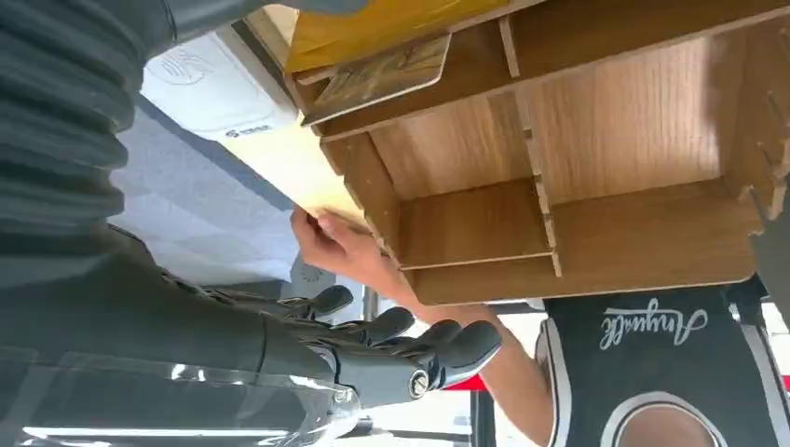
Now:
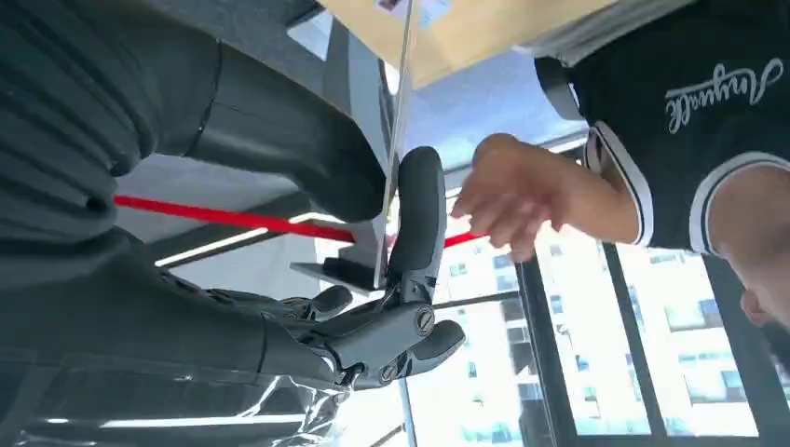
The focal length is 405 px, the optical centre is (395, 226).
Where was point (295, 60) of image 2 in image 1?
hidden
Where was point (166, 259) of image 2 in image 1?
hidden
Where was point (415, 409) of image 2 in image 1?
out of view
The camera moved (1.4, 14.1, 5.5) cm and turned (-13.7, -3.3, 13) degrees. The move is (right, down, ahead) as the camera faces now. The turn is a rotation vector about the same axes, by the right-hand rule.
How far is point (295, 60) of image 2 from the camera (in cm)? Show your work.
In image 1: hidden, so can't triangulate
Depth by eye ~ 172.2 cm
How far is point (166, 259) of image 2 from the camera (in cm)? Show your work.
In image 1: hidden, so can't triangulate
Depth by eye ~ 378.3 cm
